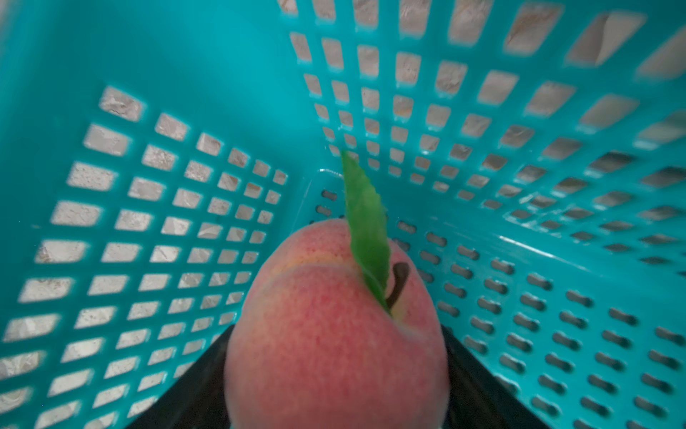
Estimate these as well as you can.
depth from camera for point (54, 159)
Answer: 6.1 centimetres
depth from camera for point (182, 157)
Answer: 8.5 centimetres
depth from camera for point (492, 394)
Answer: 6.4 centimetres
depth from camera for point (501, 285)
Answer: 11.1 centimetres
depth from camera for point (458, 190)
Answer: 10.1 centimetres
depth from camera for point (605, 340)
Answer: 9.7 centimetres
